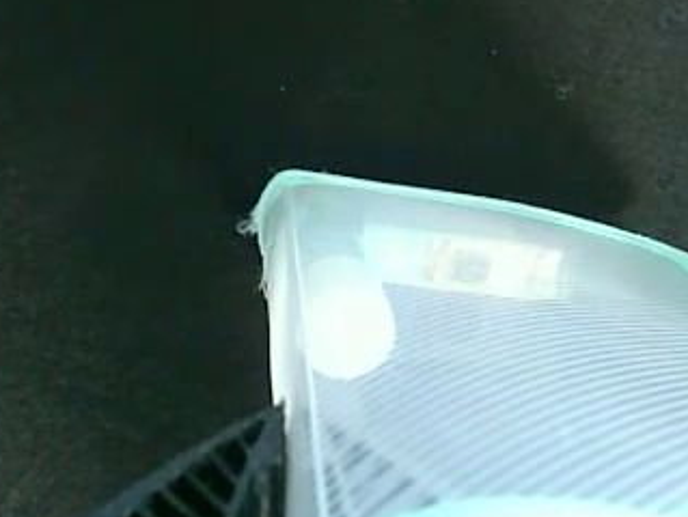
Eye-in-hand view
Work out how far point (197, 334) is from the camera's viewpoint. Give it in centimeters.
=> 23.3 centimeters
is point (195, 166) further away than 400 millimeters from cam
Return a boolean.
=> false
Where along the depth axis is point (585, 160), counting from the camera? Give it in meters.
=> 0.238 meters
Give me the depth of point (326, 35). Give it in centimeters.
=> 22.5 centimeters
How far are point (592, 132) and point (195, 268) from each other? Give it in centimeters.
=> 10.0 centimeters
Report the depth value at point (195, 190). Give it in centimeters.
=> 22.7 centimeters
